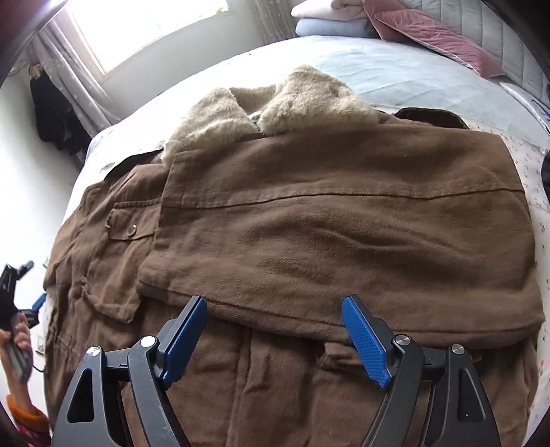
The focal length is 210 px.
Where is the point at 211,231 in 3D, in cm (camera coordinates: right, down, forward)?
(-5.3, -0.8, 17.0)

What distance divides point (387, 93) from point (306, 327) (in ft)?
1.277

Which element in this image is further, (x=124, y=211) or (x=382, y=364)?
(x=124, y=211)

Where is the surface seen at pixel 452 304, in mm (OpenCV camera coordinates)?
(109, 39, 92)

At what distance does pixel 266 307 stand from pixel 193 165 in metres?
0.158

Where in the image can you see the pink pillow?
[429,31]

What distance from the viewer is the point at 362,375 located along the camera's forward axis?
0.317 feet

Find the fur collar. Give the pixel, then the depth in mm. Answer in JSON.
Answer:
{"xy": [268, 106], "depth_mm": 203}

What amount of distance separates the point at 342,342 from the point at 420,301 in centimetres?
5.5

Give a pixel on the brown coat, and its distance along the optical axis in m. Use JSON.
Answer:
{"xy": [309, 220], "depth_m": 0.144}

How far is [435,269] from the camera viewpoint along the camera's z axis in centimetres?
10.6

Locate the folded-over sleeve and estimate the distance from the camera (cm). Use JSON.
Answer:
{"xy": [343, 240], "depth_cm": 13.2}

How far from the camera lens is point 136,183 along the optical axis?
0.235 m

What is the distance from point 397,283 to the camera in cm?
11.3

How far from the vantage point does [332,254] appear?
13.4 cm

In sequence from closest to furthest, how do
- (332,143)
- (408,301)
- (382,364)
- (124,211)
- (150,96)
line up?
(382,364) → (408,301) → (332,143) → (124,211) → (150,96)

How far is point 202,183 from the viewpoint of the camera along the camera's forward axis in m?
0.190

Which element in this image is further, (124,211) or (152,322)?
(124,211)

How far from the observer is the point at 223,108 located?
0.226 meters

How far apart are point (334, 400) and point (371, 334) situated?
0.188ft

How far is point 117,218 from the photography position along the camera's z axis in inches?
8.77
